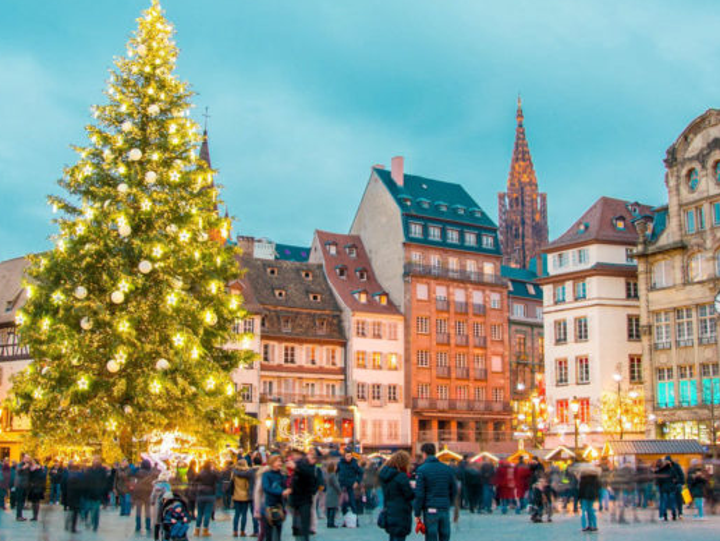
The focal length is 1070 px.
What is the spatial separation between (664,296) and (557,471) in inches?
1229

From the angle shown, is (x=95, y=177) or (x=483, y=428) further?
(x=483, y=428)

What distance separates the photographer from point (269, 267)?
244 feet

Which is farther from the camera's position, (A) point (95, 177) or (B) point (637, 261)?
(B) point (637, 261)

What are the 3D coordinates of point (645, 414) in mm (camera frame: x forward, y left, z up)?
(62107, -16595, -8379)

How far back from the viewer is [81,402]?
1158 inches

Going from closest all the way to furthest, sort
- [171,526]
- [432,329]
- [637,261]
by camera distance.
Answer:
1. [171,526]
2. [637,261]
3. [432,329]

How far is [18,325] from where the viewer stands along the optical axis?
31.4m

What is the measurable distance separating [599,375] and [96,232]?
4350 cm

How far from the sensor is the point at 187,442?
31.3 meters

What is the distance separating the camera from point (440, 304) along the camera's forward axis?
77378 mm

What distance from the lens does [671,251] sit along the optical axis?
60.9 m

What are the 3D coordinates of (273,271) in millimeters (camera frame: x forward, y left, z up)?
(74268, 6002, -48)

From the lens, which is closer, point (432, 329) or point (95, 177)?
point (95, 177)

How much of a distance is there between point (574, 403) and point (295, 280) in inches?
832

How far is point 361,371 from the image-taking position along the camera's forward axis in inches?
2868

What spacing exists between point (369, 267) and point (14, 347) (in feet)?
87.1

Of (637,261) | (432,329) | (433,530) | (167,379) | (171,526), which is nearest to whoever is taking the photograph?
(433,530)

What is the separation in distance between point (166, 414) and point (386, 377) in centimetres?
4512

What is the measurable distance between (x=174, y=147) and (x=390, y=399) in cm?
4508

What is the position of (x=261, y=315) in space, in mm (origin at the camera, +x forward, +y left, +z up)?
(69788, 6457, -2955)

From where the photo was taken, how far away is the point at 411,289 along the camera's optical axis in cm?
7588

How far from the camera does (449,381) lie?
251 ft
